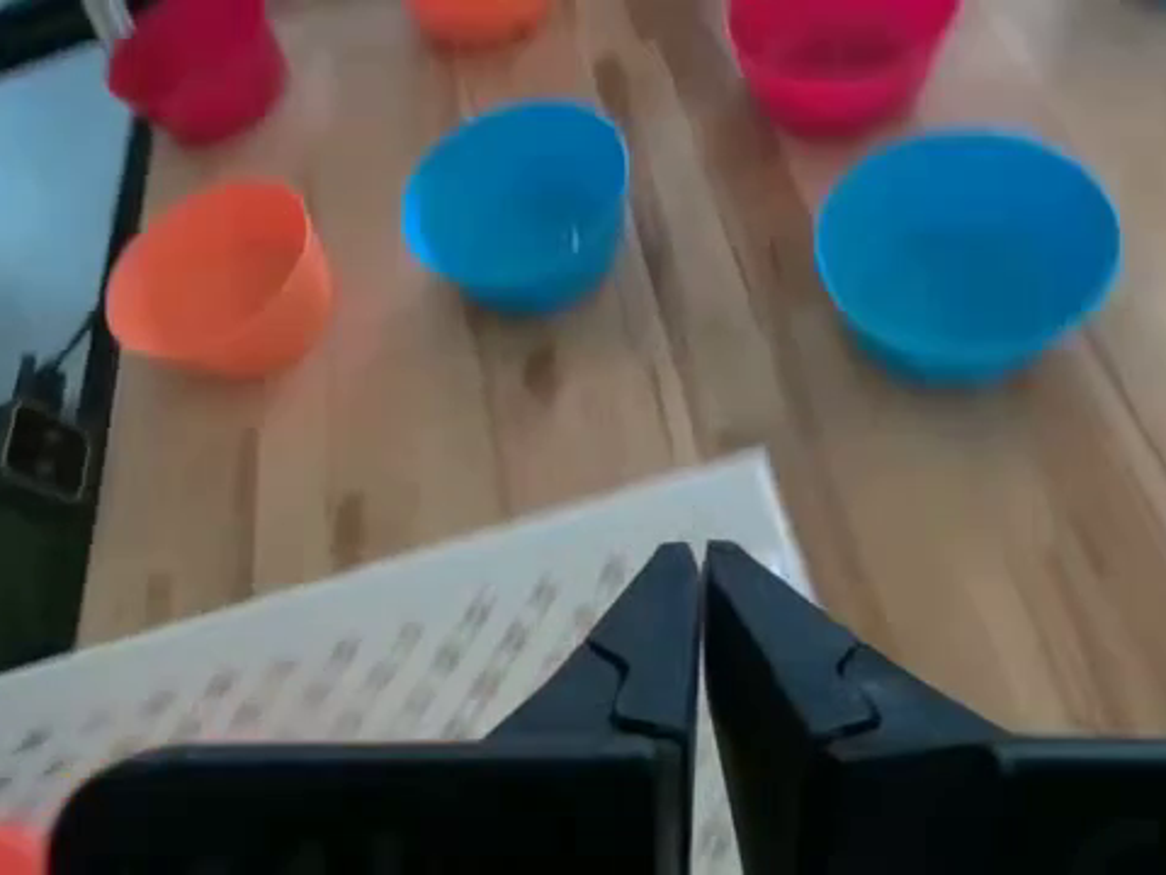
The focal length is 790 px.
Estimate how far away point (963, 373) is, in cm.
31.8
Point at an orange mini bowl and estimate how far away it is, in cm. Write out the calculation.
Location: (217, 288)
Opposite edges: (110, 278), (329, 278)
Apparent span = 329 - 110 = 219 px
Actual span ≈ 12.0 cm
Distance from the camera = focal length · actual span / apparent span = 790 · 12.0 / 219 = 43.3 cm
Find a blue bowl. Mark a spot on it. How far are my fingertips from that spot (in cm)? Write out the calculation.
Where the fingertips would meet: pixel (704, 575), depth ≈ 10.9 cm
Blue bowl: pixel (968, 234), depth ≈ 37.5 cm
Ahead = object depth - fingertip depth = 37.5 - 10.9 = 26.6 cm
Right of the fingertips ≈ 15.1 cm
Down from the fingertips ≈ -11.7 cm
Straight-line distance = √(ahead² + right² + down²) = √(26.6² + 15.1² + (-11.7)²) = 32.7 cm
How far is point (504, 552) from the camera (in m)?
0.18
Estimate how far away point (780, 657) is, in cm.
7.3
